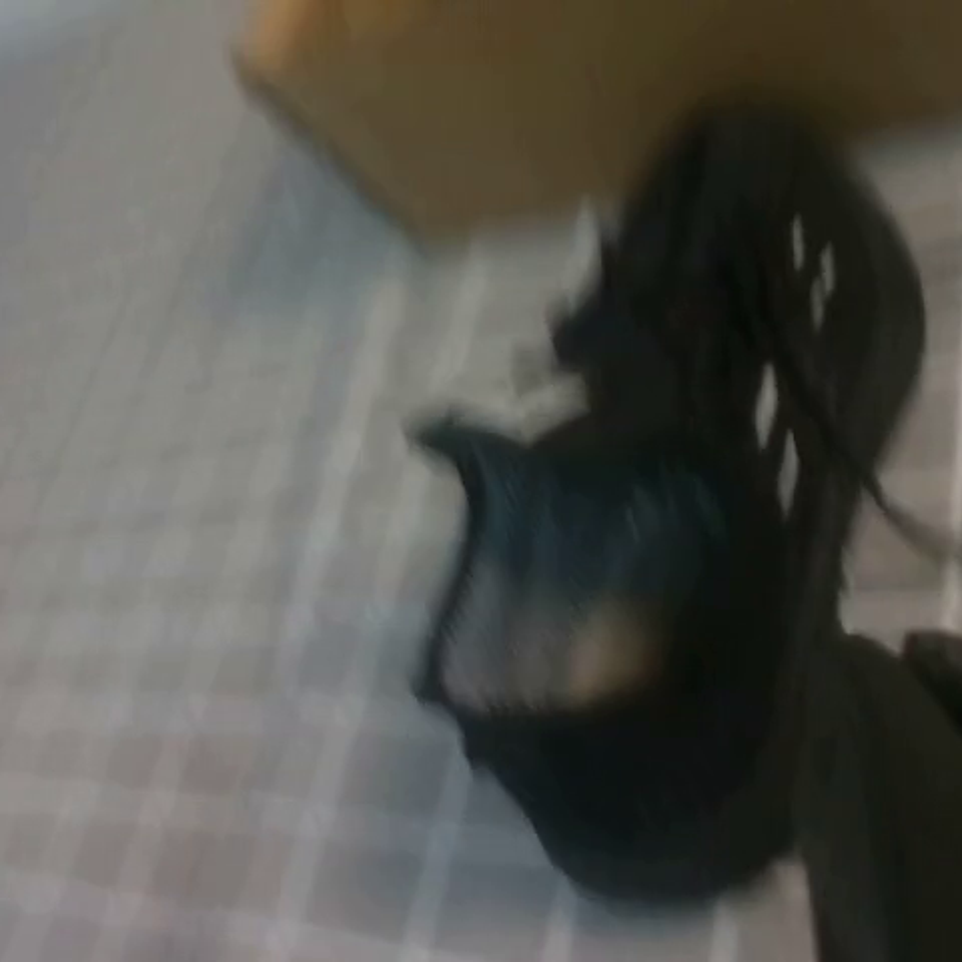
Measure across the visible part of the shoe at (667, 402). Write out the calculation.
Real size: about 23.5 cm
Edges: (547, 853), (746, 110)
Apparent size = sqrt((746 - 547)^2 + (853 - 110)^2) = 769 px
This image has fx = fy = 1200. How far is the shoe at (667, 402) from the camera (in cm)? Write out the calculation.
Depth = focal length * real size / apparent size = 1200 * 23.5 / 769 = 36.7 cm
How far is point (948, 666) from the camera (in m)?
0.11
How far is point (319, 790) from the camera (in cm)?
40.8
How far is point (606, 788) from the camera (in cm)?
30.9
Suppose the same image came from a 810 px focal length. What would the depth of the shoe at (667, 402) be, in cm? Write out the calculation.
Depth = focal length * real size / apparent size = 810 * 23.5 / 769 = 24.8 cm
